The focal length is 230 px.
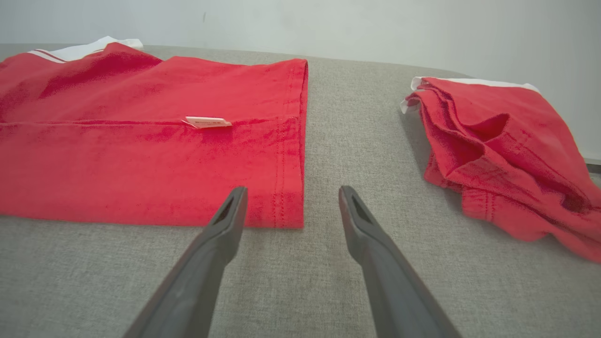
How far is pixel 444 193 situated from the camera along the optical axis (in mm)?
179

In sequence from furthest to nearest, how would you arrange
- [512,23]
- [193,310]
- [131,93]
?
[512,23] → [131,93] → [193,310]

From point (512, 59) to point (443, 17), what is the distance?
0.200 m

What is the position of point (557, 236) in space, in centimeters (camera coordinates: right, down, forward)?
(16.6, 4.4, 14.0)

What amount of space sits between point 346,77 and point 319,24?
0.797 ft

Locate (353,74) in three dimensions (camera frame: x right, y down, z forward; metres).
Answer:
(0.072, -0.124, 0.306)

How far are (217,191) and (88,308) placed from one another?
0.092 meters

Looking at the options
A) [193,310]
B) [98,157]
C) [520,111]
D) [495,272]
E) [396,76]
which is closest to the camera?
[193,310]

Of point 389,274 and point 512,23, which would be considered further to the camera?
point 512,23

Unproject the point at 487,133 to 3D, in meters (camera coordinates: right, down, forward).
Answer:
(0.123, -0.023, 0.148)

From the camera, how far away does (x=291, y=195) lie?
15.3cm

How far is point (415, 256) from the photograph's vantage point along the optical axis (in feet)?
0.480

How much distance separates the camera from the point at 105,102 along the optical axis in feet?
0.681

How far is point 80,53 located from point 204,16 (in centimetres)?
25.2

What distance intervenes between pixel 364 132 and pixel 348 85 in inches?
3.55

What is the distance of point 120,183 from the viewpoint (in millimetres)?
158

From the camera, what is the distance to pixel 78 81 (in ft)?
0.766

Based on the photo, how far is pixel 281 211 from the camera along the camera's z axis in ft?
0.490

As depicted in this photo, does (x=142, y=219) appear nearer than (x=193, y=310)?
No

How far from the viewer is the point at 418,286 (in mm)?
61

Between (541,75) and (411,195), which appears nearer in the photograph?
(411,195)

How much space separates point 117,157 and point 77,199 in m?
0.038

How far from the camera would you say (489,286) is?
0.138 m
